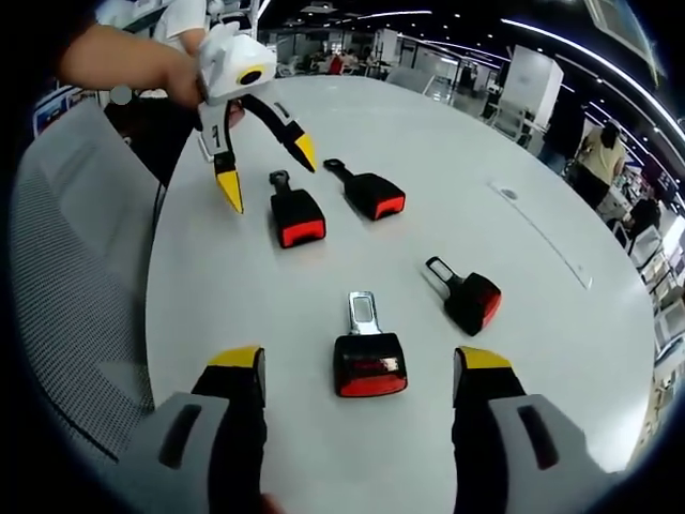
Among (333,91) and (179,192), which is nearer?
(179,192)

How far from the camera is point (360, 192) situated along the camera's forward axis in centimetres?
26.8

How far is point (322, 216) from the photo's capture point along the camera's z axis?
22.5cm

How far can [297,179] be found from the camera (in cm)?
31.6

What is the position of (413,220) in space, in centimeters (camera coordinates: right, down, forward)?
(8.1, -4.5, 28.4)

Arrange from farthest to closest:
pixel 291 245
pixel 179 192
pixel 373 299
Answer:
pixel 179 192 → pixel 291 245 → pixel 373 299

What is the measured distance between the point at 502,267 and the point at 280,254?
0.895 ft

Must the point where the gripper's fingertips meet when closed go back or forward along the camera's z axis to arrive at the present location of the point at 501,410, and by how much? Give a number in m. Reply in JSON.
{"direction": "back", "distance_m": 0.074}

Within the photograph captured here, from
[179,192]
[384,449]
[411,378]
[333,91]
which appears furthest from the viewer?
[333,91]

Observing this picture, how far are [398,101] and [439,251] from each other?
0.818m

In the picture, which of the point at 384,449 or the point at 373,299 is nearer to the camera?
the point at 384,449

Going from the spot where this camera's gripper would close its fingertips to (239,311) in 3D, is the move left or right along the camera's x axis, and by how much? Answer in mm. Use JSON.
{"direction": "left", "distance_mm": 102}

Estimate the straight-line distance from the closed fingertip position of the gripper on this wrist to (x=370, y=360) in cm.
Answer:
2.0

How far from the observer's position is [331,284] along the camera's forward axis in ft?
0.686

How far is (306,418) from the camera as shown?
0.427 feet

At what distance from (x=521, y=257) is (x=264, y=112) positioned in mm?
387

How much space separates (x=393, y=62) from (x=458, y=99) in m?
1.831

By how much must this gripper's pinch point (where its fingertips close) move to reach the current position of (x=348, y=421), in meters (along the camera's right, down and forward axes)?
(-0.006, 0.058, 0.007)

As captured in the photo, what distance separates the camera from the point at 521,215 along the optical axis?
0.350 m

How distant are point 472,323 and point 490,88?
19.494 feet

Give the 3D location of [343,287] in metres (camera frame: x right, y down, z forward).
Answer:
(-0.007, 0.030, 0.208)

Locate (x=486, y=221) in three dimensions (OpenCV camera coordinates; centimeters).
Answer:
(21.4, -5.4, 31.1)

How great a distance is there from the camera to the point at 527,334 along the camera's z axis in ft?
0.621

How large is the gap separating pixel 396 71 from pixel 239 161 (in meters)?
1.486

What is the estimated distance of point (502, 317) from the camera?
202 mm

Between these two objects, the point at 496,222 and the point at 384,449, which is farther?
the point at 496,222

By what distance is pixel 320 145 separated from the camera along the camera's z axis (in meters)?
0.398
